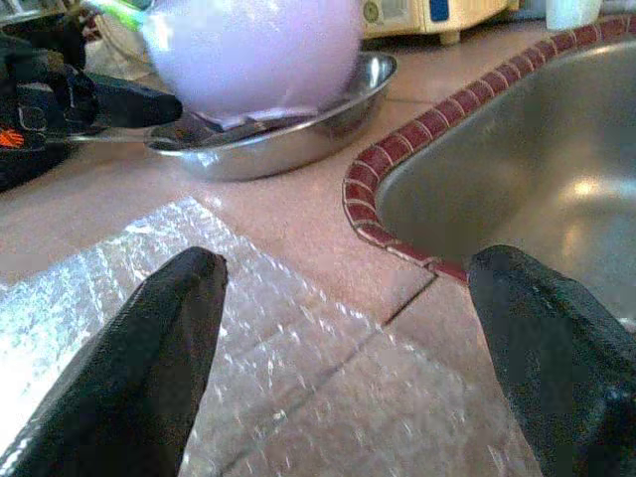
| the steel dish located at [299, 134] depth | 0.22 metres |
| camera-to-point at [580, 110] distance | 0.33 metres |
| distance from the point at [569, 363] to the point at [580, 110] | 0.35 metres |
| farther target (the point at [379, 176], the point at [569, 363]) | the point at [379, 176] |
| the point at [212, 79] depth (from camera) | 0.23 metres |
